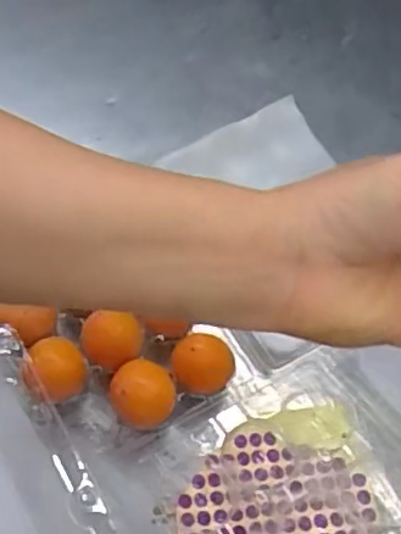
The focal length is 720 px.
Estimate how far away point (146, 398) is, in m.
0.467
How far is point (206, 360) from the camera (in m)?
0.481
